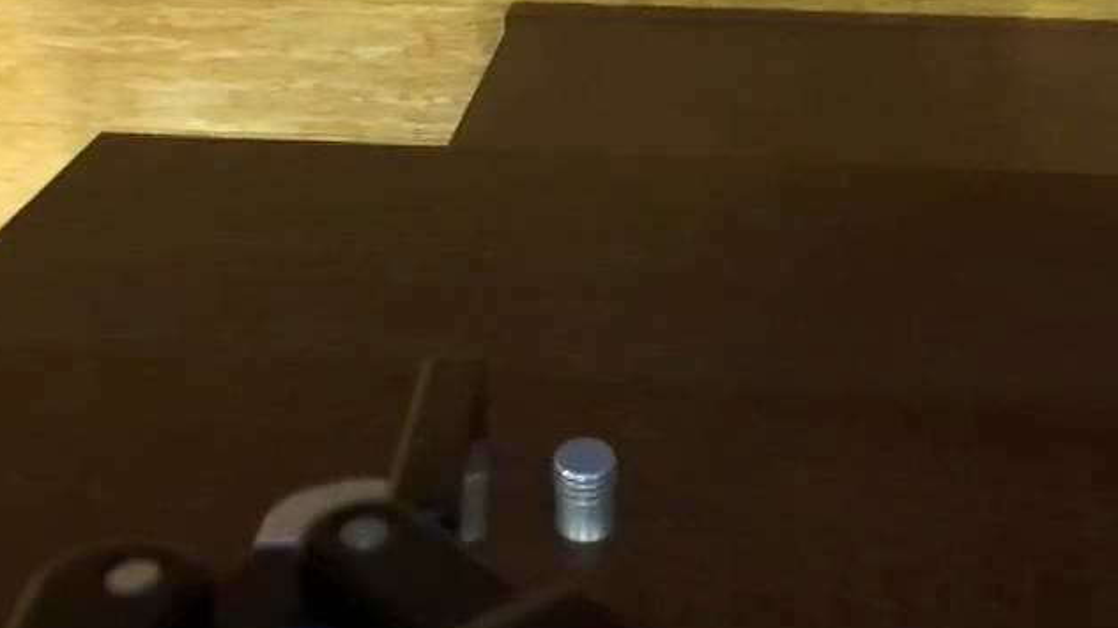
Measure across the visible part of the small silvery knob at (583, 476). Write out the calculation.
Actual span ≈ 2.1 cm
Edges: (583, 437), (583, 545)
Apparent span = 545 - 437 = 108 px
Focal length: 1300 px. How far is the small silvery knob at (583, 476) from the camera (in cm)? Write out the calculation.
Depth = focal length * actual span / apparent span = 1300 * 2.1 / 108 = 25.3 cm
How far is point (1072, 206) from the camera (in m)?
0.359
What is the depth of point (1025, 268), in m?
0.331
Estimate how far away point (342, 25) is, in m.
1.179
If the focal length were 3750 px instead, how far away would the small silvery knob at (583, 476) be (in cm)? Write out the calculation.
Depth = focal length * actual span / apparent span = 3750 * 2.1 / 108 = 72.9 cm
